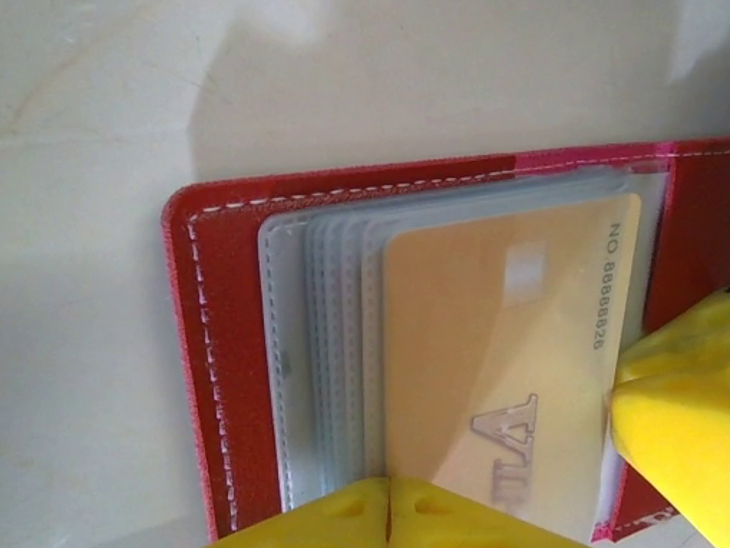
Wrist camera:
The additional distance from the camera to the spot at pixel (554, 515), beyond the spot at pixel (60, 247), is 5.0 cm.
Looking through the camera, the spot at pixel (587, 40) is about 10.3 cm away.
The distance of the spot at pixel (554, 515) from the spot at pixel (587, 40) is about 9.8 cm.
